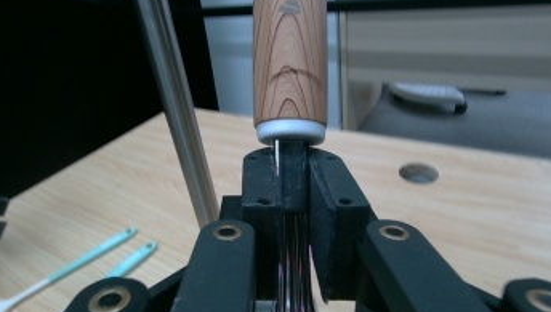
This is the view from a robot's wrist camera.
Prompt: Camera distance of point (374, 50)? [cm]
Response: 146.8

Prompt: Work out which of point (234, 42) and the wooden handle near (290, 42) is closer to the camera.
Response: wooden handle near (290, 42)

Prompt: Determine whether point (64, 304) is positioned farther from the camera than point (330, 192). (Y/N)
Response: Y

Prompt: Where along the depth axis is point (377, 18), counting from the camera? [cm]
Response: 139.7

